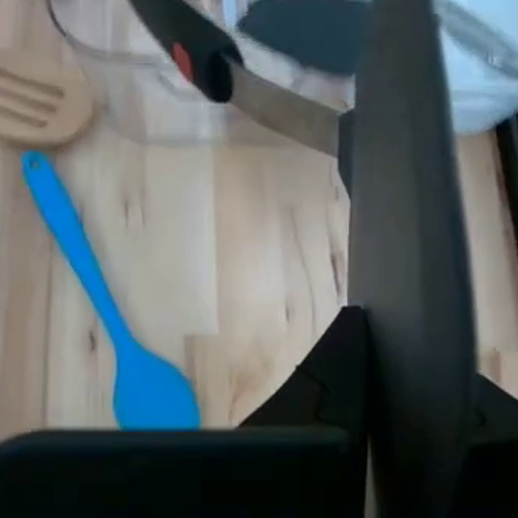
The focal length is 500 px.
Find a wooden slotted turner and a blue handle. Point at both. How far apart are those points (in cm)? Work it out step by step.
Wooden slotted turner: pixel (2, 88), depth ≈ 31.4 cm
Blue handle: pixel (53, 200), depth ≈ 30.0 cm
Gap in the image plane ≈ 8.3 cm
Depth gap = 31.4 - 30.0 = 1.4 cm
Distance = √(gap in the image plane² + depth gap²) = √(8.3² + 1.4²) = 8.4 cm
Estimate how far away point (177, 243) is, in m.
0.320
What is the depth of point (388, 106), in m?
0.083
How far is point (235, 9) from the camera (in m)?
0.376
